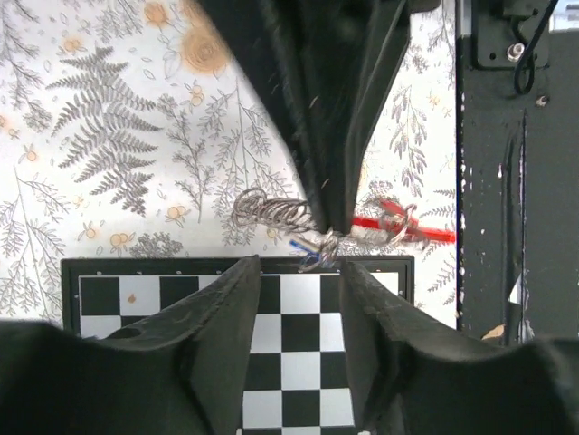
What depth would a depth sensor at the camera report for the surface at x=156, y=114, in cm? Answer: 36.4
what depth is the surface at x=4, y=213 at
I need it in cm. Answer: 36.6
Taking 20 centimeters as the threshold, is the surface at x=467, y=87 beyond it from the camera? (yes/no) Answer: yes
Where along the depth axis is the surface at x=261, y=58, counting from the camera, in cm? Answer: 9.9
